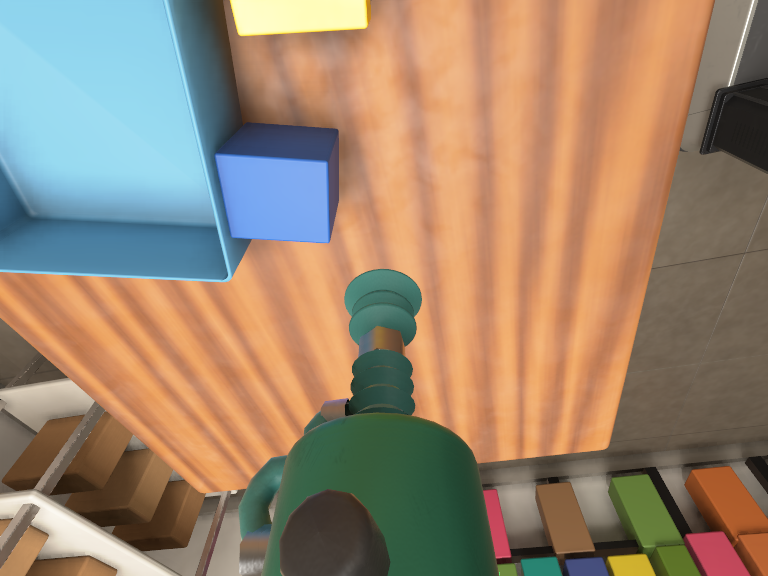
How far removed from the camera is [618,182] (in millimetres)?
319

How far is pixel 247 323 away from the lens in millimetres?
419

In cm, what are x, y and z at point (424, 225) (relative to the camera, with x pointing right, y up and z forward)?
(3.6, 5.6, 34.4)

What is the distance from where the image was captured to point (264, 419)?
530 mm

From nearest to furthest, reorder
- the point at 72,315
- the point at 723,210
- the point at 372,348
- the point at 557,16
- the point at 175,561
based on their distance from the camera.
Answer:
the point at 372,348
the point at 557,16
the point at 72,315
the point at 723,210
the point at 175,561

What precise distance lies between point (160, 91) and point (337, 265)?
190mm

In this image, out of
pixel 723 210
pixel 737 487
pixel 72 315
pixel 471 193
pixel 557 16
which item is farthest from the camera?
pixel 737 487

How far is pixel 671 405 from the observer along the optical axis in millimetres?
1918

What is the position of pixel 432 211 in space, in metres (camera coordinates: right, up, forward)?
(0.042, 0.066, 0.336)

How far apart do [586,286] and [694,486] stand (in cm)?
229.1

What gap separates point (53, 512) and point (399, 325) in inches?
51.75

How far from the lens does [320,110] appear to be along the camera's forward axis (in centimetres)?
28.5

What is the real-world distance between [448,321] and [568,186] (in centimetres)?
17.4

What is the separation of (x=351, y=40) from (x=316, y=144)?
0.238 ft

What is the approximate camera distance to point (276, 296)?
0.40 metres

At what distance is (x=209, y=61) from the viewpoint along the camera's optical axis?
0.746 feet

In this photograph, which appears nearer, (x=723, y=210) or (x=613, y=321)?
(x=613, y=321)

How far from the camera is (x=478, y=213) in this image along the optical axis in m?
0.34

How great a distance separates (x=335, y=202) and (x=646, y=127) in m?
0.24

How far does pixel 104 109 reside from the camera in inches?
11.13

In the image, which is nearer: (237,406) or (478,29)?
(478,29)

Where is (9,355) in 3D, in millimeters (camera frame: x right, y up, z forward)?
(-1656, -298, 1712)
